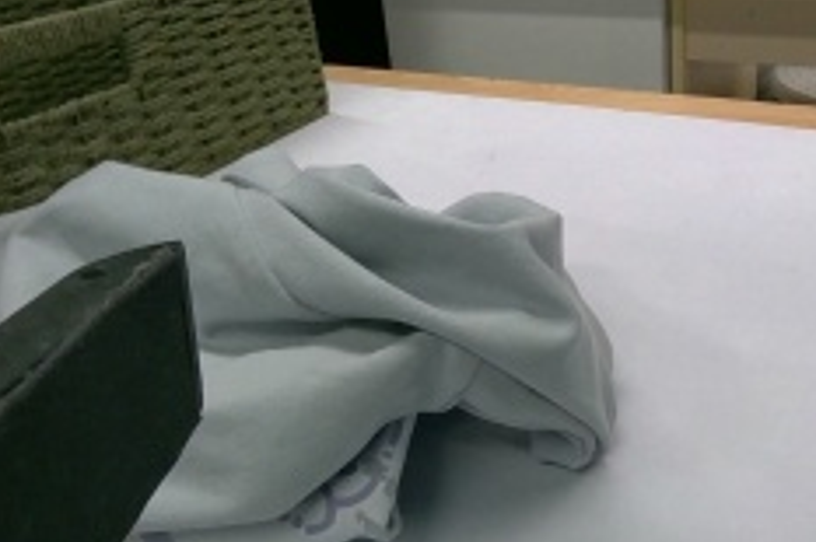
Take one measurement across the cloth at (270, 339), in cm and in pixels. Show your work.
Physical size ≈ 10.8 cm
Opposite edges: (206, 179), (349, 537)
Apparent size = √((349 − 206)² + (537 − 179)²) = 386 px
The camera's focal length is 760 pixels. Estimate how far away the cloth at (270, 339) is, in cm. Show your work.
Distance = focal length × physical size / apparent size = 760 × 10.8 / 386 = 21.3 cm
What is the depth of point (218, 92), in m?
0.495
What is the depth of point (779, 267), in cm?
32.2
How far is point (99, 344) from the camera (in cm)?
7.3
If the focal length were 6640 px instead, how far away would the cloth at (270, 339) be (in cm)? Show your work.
Distance = focal length × physical size / apparent size = 6640 × 10.8 / 386 = 185.8 cm
